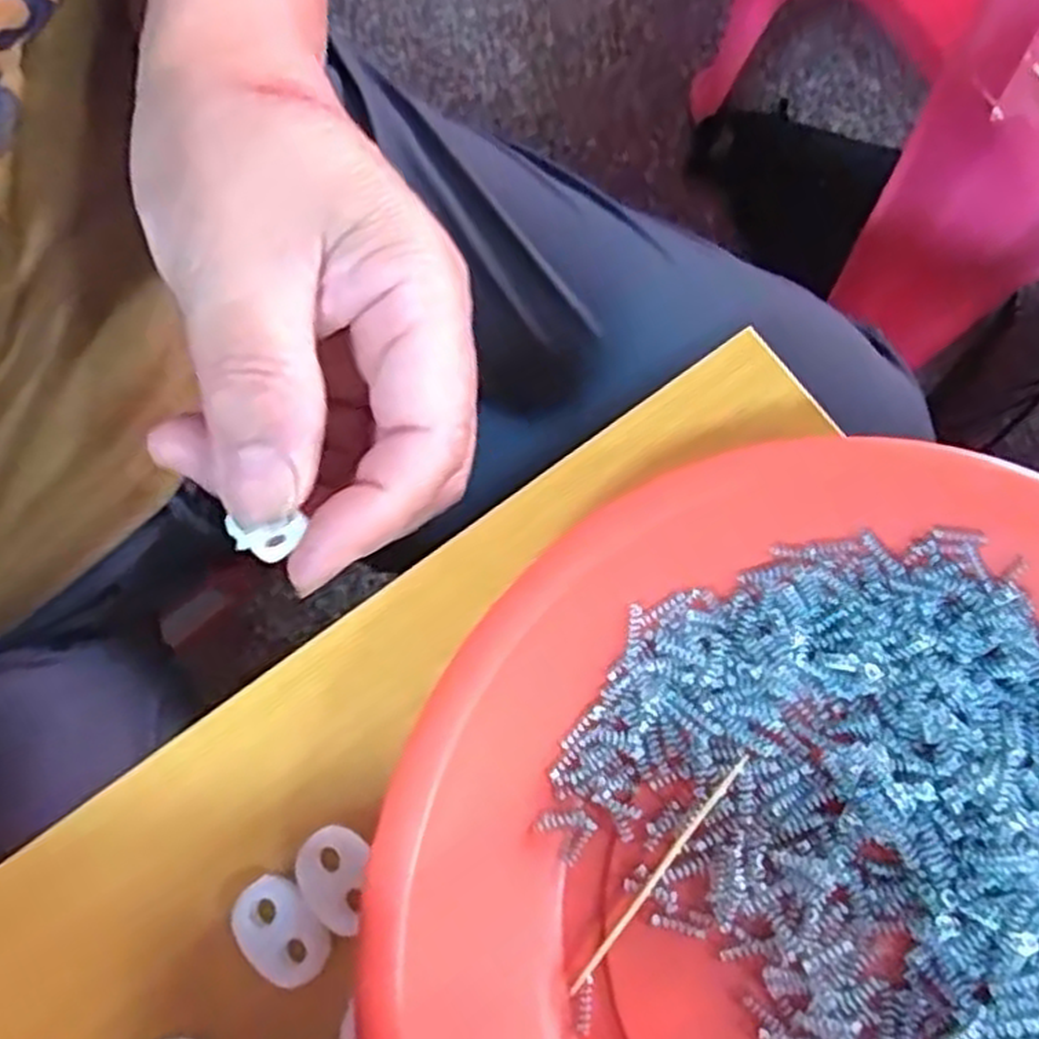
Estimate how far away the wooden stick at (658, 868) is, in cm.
18.2
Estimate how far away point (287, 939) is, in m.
0.176
